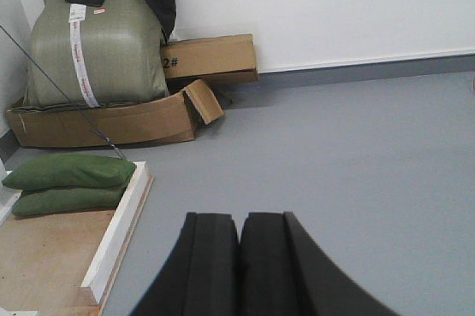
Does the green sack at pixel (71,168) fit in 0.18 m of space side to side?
yes

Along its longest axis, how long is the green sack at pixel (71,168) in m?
Somewhere around 0.46 m.

